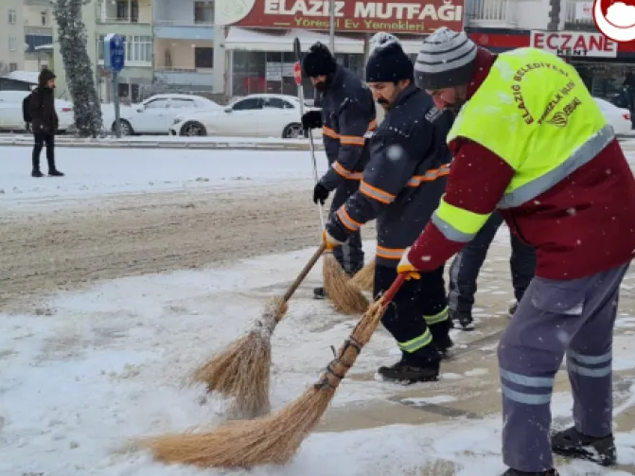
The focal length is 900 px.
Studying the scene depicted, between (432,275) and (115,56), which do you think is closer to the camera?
(432,275)

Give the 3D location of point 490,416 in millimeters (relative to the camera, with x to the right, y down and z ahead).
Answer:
(819, 847, 4208)

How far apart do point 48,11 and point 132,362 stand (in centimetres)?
7651

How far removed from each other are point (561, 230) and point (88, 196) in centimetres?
980

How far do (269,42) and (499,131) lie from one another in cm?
3190

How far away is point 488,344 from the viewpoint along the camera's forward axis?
5461 mm

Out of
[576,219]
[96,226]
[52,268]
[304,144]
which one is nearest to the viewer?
[576,219]

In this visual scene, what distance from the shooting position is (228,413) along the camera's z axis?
13.9 feet

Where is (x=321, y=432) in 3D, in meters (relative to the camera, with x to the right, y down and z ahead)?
(0.02, 0.87, 4.00)

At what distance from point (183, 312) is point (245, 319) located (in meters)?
0.45

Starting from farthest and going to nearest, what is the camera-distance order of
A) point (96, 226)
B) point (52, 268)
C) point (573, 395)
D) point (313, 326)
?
1. point (96, 226)
2. point (52, 268)
3. point (313, 326)
4. point (573, 395)

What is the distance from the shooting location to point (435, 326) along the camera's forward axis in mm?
5107

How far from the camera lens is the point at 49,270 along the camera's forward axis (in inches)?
293

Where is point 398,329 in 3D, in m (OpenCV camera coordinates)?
(0.42, 0.48, 4.65)

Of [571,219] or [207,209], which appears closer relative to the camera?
[571,219]

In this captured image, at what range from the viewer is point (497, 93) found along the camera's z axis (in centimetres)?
303

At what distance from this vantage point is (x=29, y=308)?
20.0ft

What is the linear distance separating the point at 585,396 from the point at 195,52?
44.0 m

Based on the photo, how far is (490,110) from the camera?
3.00m

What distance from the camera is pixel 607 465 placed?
3598mm

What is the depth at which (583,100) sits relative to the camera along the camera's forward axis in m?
3.10

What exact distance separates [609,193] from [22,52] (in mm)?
81058

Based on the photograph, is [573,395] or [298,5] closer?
[573,395]
